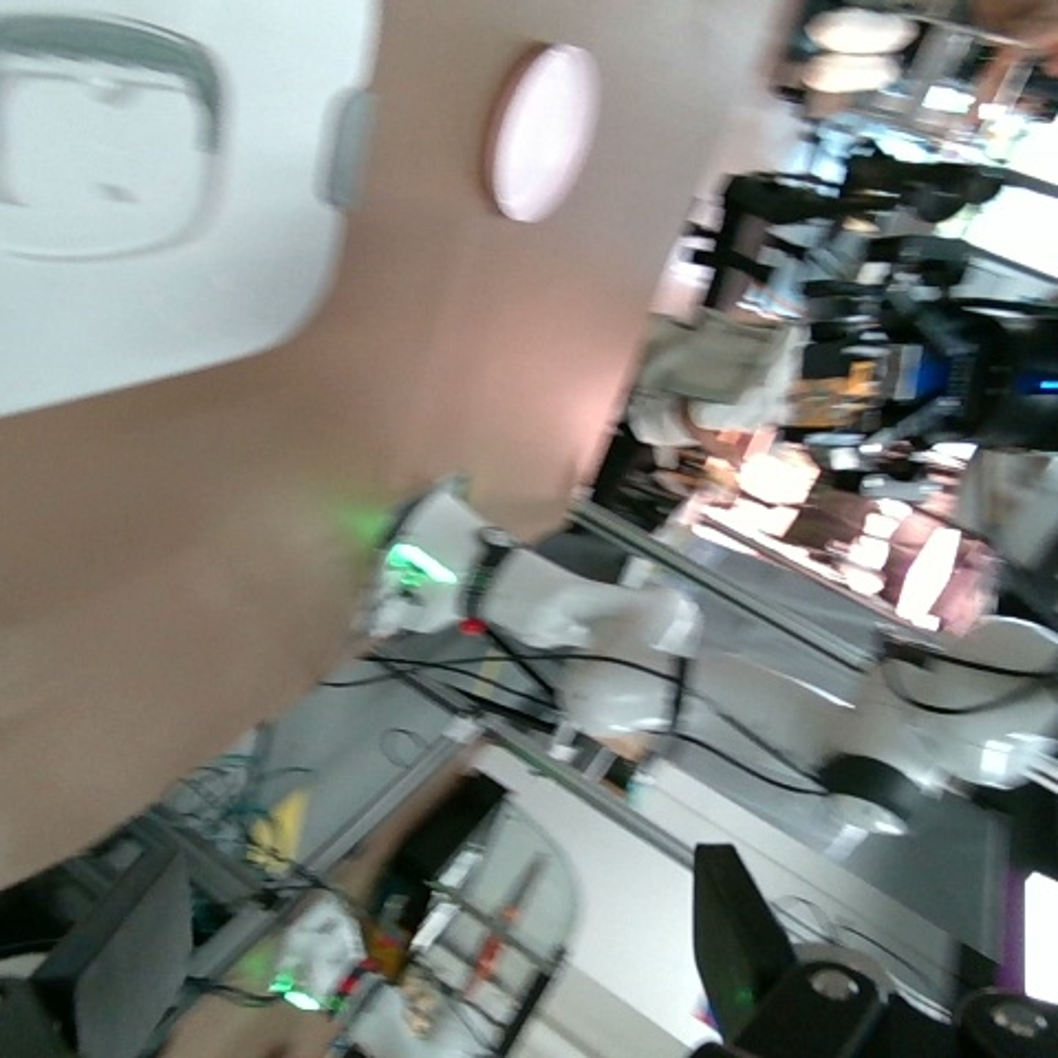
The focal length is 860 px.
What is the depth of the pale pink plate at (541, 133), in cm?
89.4
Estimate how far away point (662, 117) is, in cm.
124.1
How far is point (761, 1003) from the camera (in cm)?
10.8
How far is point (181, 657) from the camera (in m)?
0.865
